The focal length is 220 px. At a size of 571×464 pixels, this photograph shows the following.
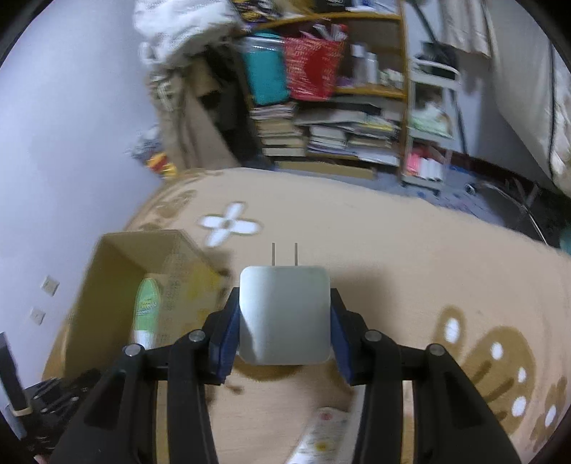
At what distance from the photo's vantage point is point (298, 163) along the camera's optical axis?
1.065 metres

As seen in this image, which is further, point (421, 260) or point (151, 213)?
point (151, 213)

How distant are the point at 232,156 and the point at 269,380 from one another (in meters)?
1.037

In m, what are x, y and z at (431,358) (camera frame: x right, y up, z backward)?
(0.052, -0.045, -0.057)

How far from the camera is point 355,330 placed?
80 millimetres

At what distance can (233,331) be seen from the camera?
86 millimetres

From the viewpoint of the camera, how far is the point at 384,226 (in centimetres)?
28.4

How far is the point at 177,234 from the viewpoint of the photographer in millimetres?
189

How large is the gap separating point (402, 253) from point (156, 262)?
31.7 cm

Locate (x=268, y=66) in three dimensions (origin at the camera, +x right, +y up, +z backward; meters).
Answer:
(-0.062, 0.620, -0.659)

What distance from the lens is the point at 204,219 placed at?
1.174 ft

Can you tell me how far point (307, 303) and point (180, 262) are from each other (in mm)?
129

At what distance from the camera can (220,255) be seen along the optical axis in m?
0.302

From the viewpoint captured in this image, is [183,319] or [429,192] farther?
[429,192]

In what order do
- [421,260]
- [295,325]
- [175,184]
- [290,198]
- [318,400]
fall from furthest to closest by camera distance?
[175,184] > [290,198] > [421,260] > [318,400] > [295,325]

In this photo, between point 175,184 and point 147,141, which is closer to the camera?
point 175,184

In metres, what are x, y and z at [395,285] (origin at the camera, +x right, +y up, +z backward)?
(0.127, -0.061, -0.229)

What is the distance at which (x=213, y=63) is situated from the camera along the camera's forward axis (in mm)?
778

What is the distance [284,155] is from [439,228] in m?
0.886

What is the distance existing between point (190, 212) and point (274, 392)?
32.9 centimetres

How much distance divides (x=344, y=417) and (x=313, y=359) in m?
0.136

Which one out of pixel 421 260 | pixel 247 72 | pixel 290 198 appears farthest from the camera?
pixel 247 72

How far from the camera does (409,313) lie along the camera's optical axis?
20.5 centimetres
